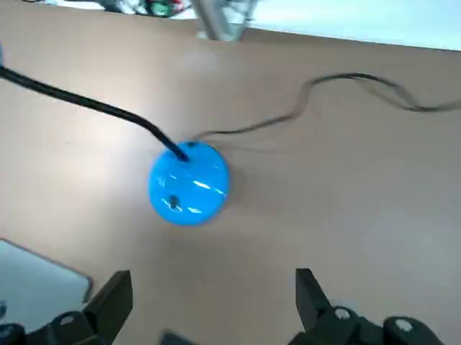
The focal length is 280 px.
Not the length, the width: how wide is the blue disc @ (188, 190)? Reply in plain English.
In reality, the blue disc @ (188, 190) is 12.5 centimetres wide.

